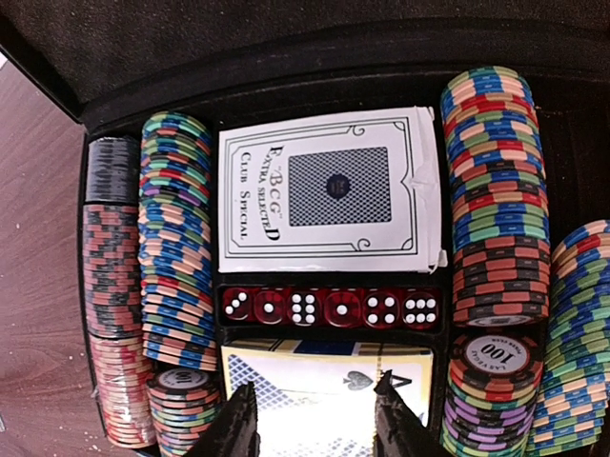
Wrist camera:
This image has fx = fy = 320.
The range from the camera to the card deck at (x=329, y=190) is 12 centimetres.
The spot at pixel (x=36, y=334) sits 22 centimetres from the camera.
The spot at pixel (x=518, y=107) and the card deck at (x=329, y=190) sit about 8 centimetres from each other.
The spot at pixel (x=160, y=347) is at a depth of 13 centimetres.
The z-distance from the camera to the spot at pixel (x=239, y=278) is 14 centimetres.
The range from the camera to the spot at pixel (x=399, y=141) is 12 centimetres.
